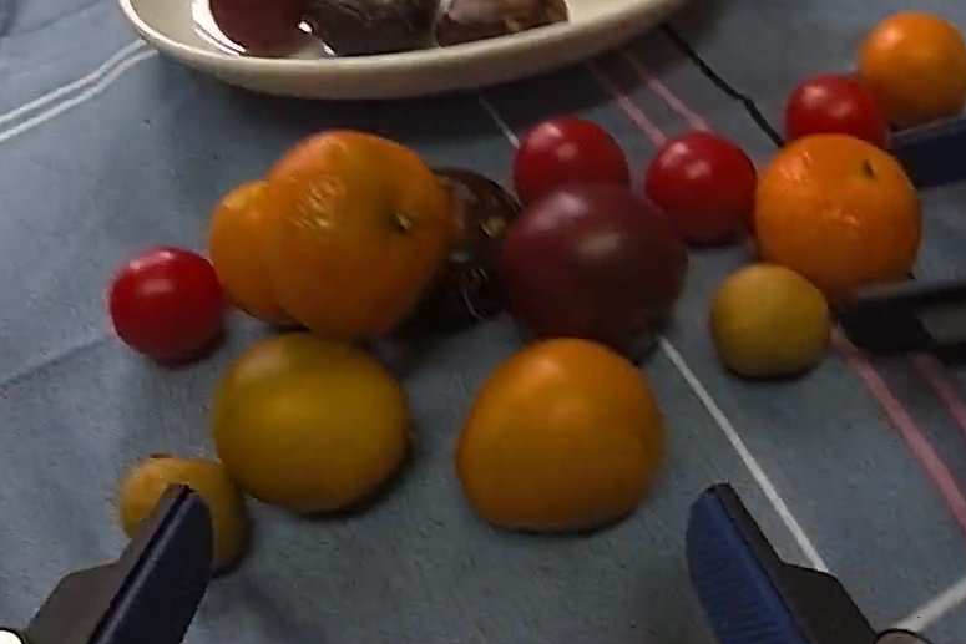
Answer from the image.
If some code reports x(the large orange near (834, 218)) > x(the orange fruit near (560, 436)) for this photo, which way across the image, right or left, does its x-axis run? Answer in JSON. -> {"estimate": "right"}
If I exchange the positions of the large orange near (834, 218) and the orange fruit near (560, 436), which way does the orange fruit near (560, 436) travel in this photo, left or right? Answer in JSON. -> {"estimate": "right"}
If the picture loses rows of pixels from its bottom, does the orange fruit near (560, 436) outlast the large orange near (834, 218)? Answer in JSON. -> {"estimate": "no"}
